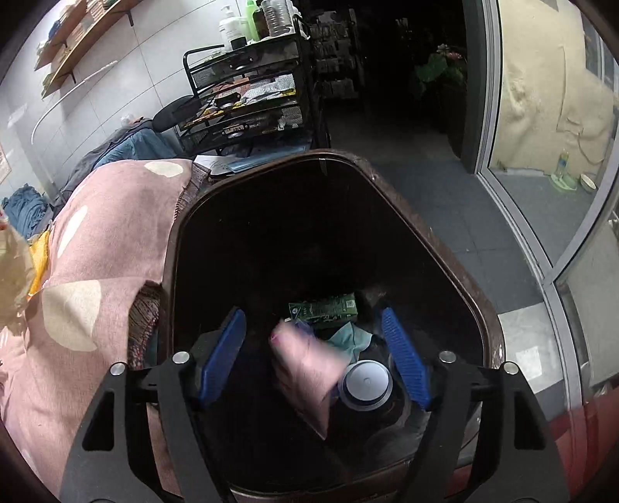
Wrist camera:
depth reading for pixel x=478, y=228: 0.921 m
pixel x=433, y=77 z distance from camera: 1.187 m
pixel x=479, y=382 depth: 0.057 m
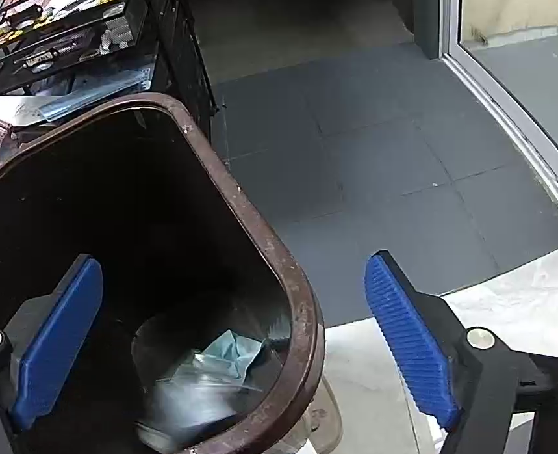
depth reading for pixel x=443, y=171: 1.039 m
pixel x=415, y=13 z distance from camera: 1.331 m
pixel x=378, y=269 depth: 0.116 m
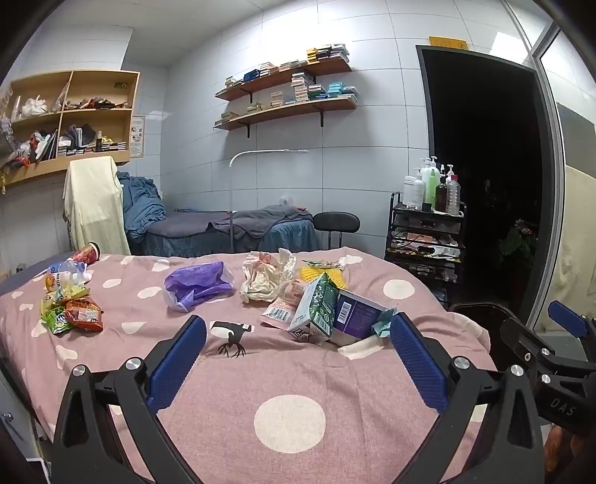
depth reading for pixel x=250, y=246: 1.106 m
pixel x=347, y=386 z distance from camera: 0.203 m
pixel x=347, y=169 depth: 1.460 m
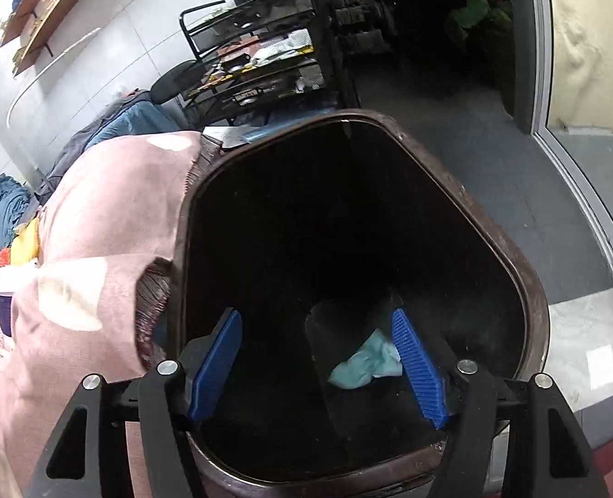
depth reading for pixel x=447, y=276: 0.209 m
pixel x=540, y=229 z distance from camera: 0.733 m
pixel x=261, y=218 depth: 0.325 m
